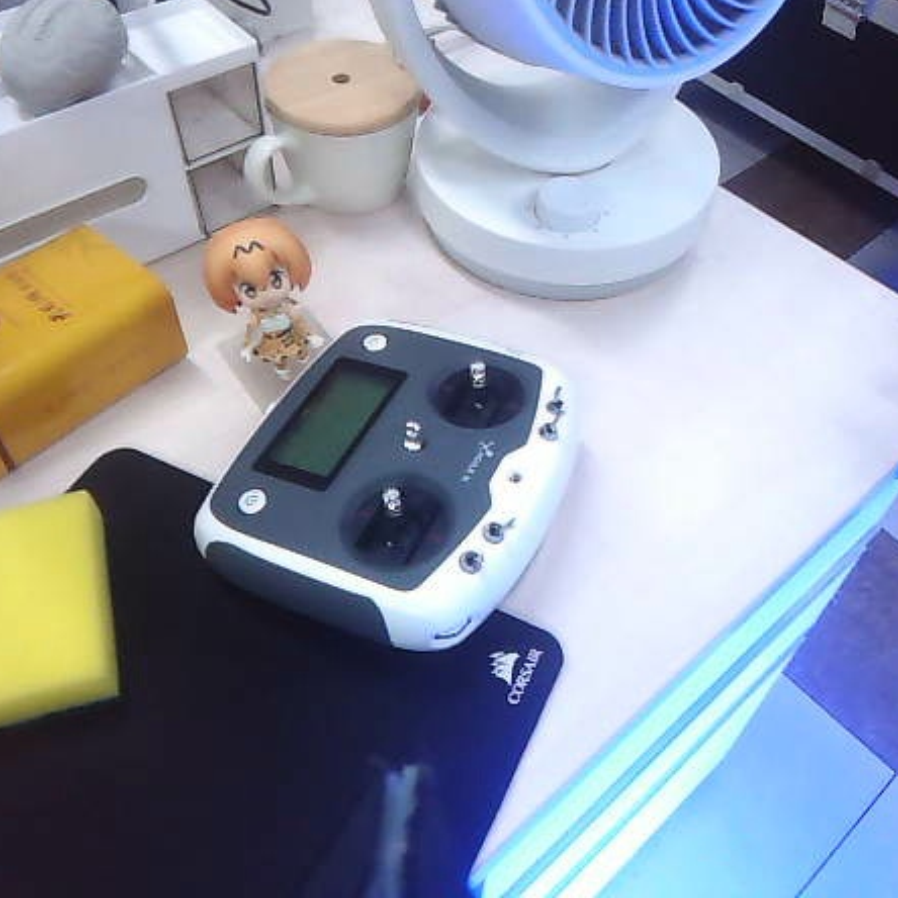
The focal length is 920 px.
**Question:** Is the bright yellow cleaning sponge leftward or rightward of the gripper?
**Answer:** left

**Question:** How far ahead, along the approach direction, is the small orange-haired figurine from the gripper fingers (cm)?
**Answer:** 39.1

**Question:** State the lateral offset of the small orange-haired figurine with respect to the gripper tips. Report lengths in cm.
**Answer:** left 11.5

